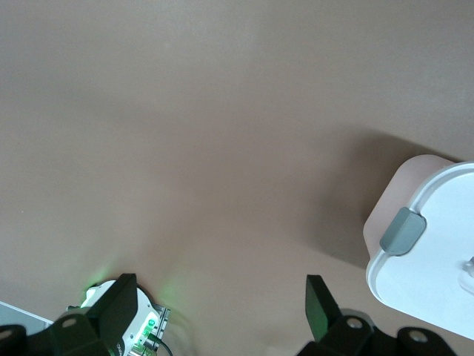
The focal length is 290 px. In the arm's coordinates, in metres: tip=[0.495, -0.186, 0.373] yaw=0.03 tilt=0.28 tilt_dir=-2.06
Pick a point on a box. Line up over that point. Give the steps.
Box: pixel (423, 245)
Where the gripper would land: (262, 147)
Offset right in the image ≈ 0.221 m
Offset up in the image ≈ -0.093 m
Image right, in the arm's axes = (cos(yaw), sin(yaw)) = (cos(0.03), sin(0.03)) = (1.000, 0.030)
Image up, in the arm's axes = (-sin(yaw), cos(yaw)) = (-0.030, 1.000)
Move = offset right * image right + offset up * image up = 0.221 * (1.000, 0.030) + (-0.093) * (-0.030, 1.000) = (0.224, -0.086) m
Target = tip + move = (0.495, -0.186) + (0.224, -0.086) = (0.719, -0.272) m
Distance to move = sqrt(0.224^2 + (-0.086)^2) = 0.240 m
Lined up before the move (within 0.02 m)? 0.240 >= 0.02, so no
